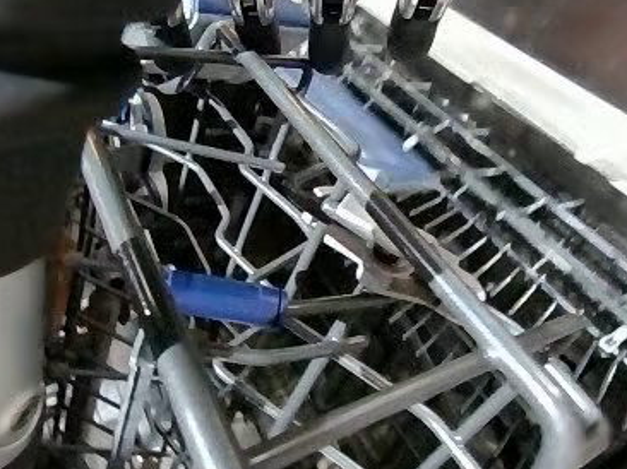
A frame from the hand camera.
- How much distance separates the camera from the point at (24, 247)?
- Roughly 2.4 in
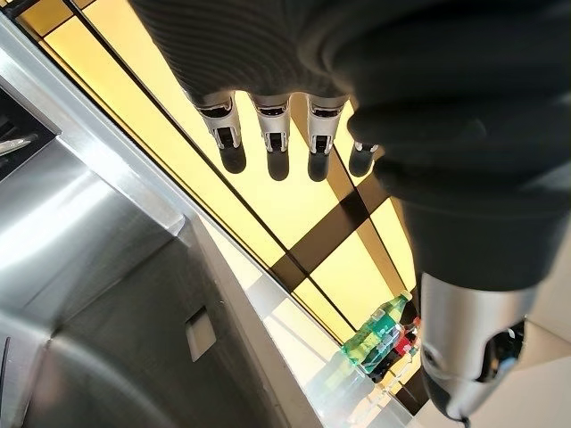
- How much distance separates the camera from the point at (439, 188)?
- Roughly 1.8 in
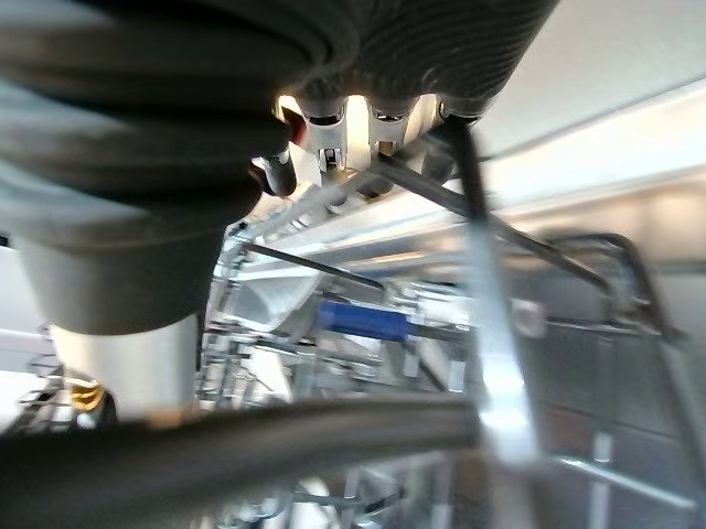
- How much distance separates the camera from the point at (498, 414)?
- Roughly 4.9 in
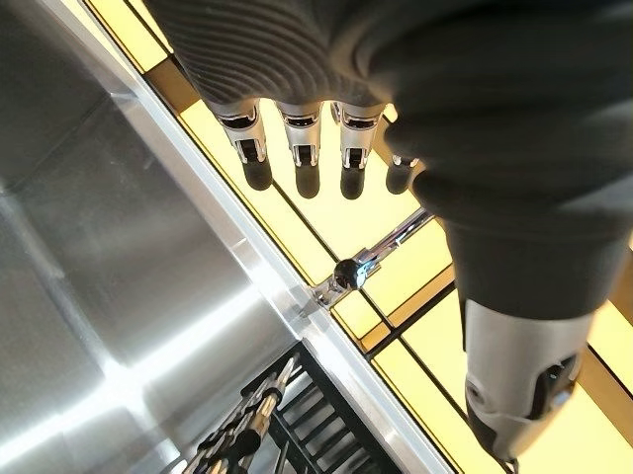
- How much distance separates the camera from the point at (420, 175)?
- Roughly 2.8 in
